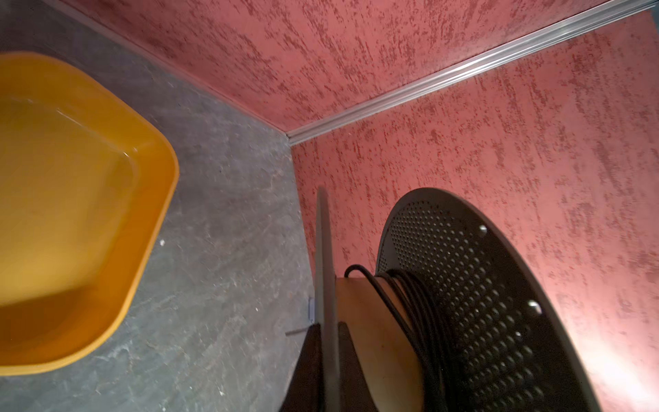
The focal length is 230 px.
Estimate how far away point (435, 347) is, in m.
0.106
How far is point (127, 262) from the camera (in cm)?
25.6
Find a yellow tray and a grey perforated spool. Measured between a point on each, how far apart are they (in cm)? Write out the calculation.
Yellow tray: pixel (90, 165), depth ≈ 27.7 cm
Grey perforated spool: pixel (516, 359), depth ≈ 7.6 cm
Gap across the image ≈ 35.7 cm
Depth gap = 27.7 - 7.6 = 20.1 cm
Total distance = sqrt(gap across the image^2 + depth gap^2) = sqrt(35.7^2 + 20.1^2) = 41.0 cm
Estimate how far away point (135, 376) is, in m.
0.279
